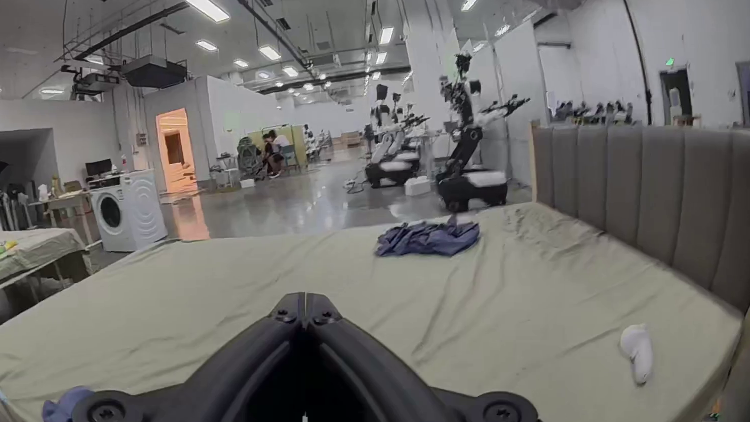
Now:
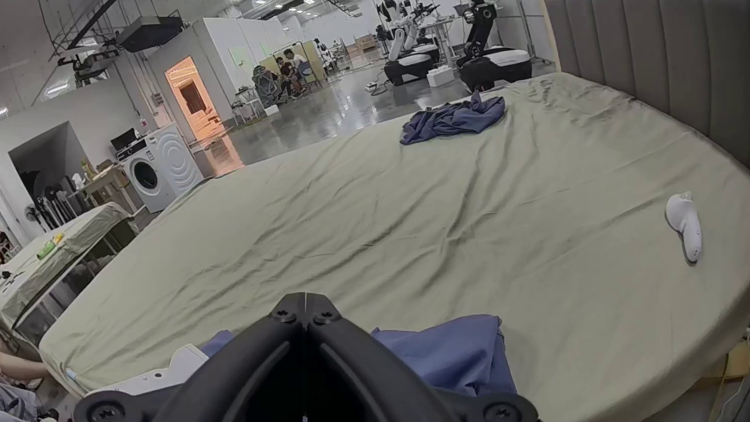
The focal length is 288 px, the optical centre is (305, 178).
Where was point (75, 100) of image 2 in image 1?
[64, 110]
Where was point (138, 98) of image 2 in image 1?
[124, 131]
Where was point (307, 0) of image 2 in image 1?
[307, 86]
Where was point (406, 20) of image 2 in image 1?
[396, 127]
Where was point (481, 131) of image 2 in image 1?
[454, 255]
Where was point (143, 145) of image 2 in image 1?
[117, 182]
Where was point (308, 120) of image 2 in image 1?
[280, 202]
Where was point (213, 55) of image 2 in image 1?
[206, 114]
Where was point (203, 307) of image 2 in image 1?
[156, 376]
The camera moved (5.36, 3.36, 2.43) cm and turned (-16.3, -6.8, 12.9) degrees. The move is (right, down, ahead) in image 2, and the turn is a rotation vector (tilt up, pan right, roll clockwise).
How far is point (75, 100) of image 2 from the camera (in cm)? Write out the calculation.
In image 1: (64, 110)
Lens distortion: too large to triangulate
Estimated depth ~ 562.9 cm
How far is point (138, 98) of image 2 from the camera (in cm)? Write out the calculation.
In image 1: (124, 131)
Lens distortion: too large to triangulate
Estimated depth ~ 699.6 cm
